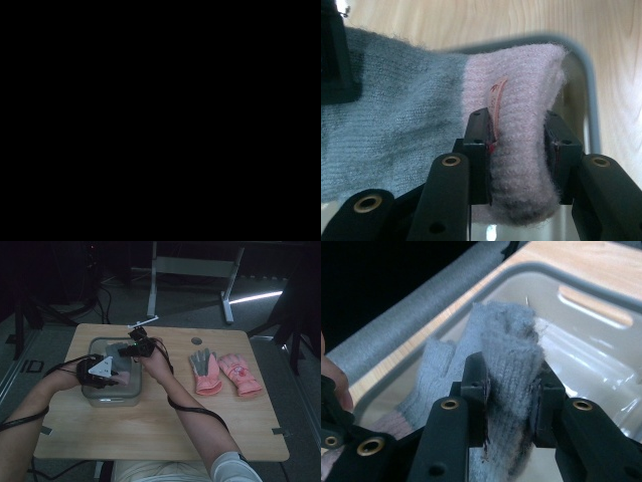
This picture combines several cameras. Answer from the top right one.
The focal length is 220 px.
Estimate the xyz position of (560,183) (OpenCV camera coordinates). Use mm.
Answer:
(29, 23, 78)

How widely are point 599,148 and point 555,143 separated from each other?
0.15 m

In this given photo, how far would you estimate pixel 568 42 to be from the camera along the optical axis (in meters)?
0.24

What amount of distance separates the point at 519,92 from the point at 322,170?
0.10 m

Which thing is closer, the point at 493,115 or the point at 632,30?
the point at 493,115

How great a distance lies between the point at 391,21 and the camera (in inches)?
14.60

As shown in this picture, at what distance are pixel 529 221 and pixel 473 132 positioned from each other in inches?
1.61

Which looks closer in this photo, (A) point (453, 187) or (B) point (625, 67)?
(A) point (453, 187)

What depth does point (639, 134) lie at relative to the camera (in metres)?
0.19

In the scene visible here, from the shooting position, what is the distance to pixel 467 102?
0.393 feet

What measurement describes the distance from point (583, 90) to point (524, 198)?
0.17m

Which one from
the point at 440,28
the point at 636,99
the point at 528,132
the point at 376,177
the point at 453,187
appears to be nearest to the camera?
the point at 453,187

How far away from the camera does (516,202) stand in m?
0.08

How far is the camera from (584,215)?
6.6 cm

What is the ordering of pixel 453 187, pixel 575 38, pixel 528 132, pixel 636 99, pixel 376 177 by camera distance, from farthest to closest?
pixel 575 38 > pixel 636 99 > pixel 376 177 > pixel 528 132 > pixel 453 187

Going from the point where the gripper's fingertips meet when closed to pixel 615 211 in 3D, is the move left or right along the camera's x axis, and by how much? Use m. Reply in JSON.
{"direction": "right", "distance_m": 0.016}

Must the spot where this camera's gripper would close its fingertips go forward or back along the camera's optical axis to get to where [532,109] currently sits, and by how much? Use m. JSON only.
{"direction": "back", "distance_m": 0.027}

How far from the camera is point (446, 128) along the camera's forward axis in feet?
0.40

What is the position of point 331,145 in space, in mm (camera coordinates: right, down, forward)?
(-71, 12, 106)

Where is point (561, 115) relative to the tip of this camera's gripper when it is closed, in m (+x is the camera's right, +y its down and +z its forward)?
(0.066, -0.013, 0.105)

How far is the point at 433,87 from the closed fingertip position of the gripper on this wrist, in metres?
0.05

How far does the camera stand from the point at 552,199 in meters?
0.08

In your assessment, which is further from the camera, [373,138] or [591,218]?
[373,138]

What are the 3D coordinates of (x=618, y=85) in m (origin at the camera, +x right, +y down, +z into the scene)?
(0.133, -0.034, 0.204)

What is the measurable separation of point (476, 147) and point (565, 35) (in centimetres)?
21.7

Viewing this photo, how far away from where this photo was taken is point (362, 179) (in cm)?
10.9
